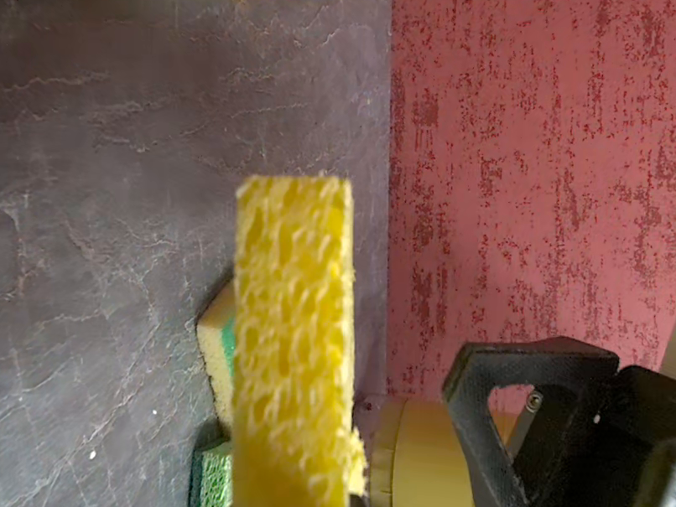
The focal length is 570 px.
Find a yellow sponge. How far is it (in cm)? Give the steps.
Pixel: (294, 441)
Edges: (232, 445), (361, 443)
Size in the image = sqrt((361 - 232)^2 + (445 - 443)^2) = 129 px
Actual size ≈ 1.7 cm
Distance = focal length * actual size / size in the image = 570 * 1.7 / 129 = 7.5 cm
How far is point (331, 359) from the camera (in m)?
0.073
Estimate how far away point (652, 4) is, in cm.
59.3
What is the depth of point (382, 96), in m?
0.604
